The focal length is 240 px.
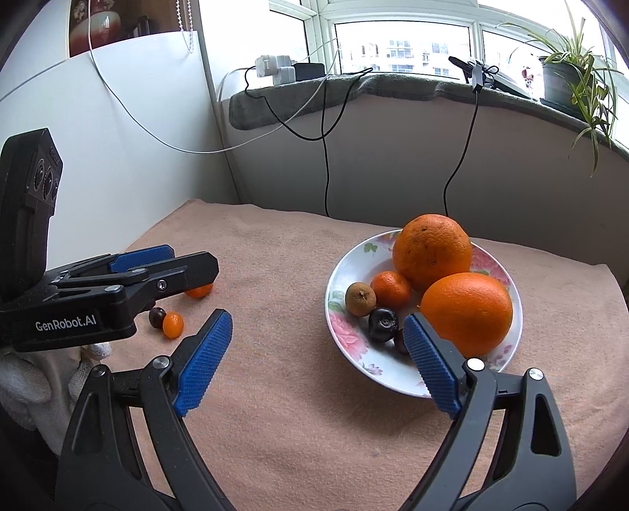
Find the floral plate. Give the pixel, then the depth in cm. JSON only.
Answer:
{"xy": [354, 346], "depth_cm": 16.3}

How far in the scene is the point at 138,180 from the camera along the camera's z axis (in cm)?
34.1

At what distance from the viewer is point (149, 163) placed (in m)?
0.355

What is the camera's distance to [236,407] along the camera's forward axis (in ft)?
0.506

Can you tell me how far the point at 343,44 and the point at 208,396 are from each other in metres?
1.303

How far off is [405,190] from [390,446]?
0.387 metres

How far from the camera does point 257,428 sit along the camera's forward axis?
139 millimetres

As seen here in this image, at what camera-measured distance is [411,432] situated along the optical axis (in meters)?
0.123

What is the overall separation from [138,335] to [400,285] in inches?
11.25

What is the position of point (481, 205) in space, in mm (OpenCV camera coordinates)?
(294, -76, 354)

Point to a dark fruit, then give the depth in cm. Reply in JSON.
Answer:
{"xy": [157, 316], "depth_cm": 21.6}

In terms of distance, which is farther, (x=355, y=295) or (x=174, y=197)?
(x=174, y=197)

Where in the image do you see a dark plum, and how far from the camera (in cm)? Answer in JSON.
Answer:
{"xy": [383, 324], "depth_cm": 17.0}

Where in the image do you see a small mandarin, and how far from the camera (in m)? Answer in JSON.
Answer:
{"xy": [391, 289], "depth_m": 0.188}

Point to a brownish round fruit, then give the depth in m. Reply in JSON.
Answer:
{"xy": [361, 298], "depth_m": 0.181}

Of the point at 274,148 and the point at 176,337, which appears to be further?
the point at 274,148

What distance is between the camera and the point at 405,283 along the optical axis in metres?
0.193

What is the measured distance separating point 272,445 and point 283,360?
0.076m

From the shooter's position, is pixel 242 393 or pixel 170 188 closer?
pixel 242 393

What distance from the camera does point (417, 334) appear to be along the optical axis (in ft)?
0.303

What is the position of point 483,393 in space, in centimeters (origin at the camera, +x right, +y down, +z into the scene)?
(5.1, 4.4, 5.1)

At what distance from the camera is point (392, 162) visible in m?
0.383
